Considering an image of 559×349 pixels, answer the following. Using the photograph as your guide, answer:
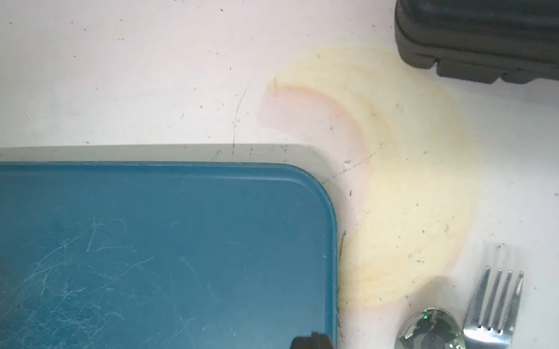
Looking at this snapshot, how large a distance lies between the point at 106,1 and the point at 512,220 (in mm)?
312

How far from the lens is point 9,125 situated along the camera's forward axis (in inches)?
11.17

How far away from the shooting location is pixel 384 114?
0.177 metres

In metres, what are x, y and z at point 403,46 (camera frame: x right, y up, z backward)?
(0.062, 0.059, -0.147)

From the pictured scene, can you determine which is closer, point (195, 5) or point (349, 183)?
point (349, 183)

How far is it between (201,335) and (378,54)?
0.672 feet

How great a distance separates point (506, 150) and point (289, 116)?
0.411ft

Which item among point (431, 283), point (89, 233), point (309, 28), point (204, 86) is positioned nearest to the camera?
point (431, 283)

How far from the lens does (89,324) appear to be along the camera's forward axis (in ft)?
0.802

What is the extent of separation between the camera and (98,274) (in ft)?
0.798

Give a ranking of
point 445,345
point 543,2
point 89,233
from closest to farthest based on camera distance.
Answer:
point 543,2 → point 445,345 → point 89,233

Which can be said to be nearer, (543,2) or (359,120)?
(543,2)

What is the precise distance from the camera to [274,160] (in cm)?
20.0

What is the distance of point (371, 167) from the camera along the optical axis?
179 mm

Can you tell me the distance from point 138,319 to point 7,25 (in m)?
0.260

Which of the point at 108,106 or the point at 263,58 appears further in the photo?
the point at 108,106

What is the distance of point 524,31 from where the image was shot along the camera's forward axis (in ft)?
0.348

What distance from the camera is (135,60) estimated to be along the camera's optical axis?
240mm

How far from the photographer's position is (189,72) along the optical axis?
0.224 metres

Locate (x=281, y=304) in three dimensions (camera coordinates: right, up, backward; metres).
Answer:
(0.002, -0.077, -0.194)

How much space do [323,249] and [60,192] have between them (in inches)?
8.38

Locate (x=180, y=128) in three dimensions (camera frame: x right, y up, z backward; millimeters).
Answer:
(-69, 30, -225)

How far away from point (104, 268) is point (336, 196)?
7.14 inches
